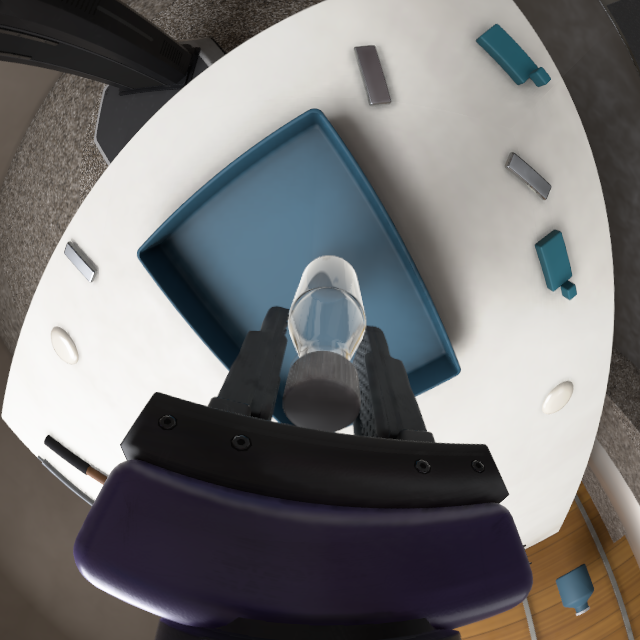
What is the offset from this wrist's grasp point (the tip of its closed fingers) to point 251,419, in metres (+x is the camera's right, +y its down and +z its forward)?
(-0.017, 0.013, -0.090)

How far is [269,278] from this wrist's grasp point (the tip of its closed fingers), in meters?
0.082

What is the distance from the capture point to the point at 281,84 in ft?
0.488

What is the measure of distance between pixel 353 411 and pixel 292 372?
0.080ft

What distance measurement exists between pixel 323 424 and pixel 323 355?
24mm

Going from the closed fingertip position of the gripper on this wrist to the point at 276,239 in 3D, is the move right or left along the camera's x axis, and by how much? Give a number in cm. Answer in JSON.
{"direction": "left", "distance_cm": 3.3}

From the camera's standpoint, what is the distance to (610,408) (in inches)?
26.35

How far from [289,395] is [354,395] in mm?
21

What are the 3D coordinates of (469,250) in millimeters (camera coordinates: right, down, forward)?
(118, -55, 198)

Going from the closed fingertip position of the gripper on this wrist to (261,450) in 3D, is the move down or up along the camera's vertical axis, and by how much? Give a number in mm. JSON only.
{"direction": "down", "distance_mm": 18}

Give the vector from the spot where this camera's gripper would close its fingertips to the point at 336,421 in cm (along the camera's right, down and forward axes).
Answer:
(0.4, 2.4, -6.1)

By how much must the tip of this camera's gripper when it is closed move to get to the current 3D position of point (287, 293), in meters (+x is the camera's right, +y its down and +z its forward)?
(-0.026, -0.031, 0.064)

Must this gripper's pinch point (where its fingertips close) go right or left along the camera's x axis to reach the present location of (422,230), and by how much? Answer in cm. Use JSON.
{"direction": "right", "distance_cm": 7.5}

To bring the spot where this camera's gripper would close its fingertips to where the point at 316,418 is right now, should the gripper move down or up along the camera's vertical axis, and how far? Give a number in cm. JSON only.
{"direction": "down", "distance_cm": 2.3}

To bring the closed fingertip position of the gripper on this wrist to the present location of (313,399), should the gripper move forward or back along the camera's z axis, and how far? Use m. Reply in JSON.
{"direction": "back", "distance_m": 0.066}

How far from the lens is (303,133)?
0.163 metres

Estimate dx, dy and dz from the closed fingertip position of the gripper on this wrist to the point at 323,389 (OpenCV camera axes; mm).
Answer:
(0, 11, -68)

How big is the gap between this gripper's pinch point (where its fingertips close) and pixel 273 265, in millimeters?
82

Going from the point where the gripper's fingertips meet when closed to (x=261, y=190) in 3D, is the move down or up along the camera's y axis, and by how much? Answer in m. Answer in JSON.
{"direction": "up", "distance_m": 0.101}

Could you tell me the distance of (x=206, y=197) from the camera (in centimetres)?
17.5
